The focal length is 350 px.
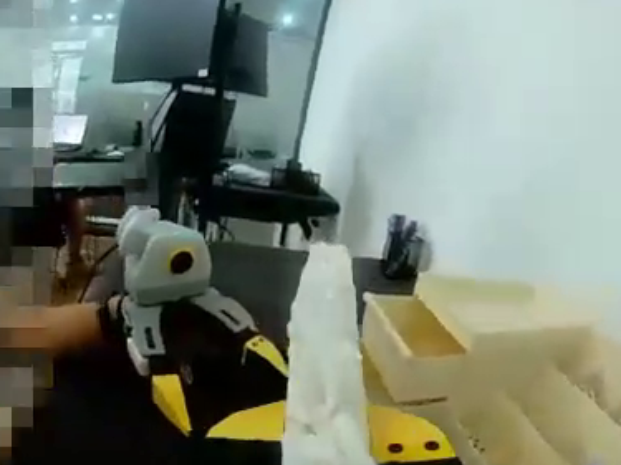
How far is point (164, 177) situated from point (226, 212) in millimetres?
455

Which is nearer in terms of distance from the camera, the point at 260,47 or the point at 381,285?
the point at 381,285

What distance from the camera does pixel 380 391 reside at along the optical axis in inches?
12.67

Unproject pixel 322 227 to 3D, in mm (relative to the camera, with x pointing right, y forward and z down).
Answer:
(57, 1735, -25)

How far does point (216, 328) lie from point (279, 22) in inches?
104.19

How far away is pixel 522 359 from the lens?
313mm

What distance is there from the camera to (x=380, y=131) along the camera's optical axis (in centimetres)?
119.9

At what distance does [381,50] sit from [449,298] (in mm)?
1209

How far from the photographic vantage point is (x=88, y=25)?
6.871 feet

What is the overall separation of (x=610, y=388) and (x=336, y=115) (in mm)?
1715

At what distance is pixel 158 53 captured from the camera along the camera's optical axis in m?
0.731

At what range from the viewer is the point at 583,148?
39.4cm

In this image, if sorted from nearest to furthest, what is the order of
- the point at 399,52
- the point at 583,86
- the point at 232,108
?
the point at 583,86, the point at 399,52, the point at 232,108

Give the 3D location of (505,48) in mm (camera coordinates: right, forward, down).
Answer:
(397, 576, -388)

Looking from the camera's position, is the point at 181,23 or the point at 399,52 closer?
the point at 181,23

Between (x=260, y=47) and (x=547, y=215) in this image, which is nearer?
(x=547, y=215)

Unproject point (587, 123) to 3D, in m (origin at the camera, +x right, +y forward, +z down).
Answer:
(0.408, 0.386, -0.169)

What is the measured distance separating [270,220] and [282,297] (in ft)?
3.064

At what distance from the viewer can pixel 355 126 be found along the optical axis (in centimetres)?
146.6

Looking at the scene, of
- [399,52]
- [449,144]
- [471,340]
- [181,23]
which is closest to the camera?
[471,340]

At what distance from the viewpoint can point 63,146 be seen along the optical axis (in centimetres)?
193.1

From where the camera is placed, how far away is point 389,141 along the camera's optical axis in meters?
1.108

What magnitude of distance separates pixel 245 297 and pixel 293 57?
2.346 meters
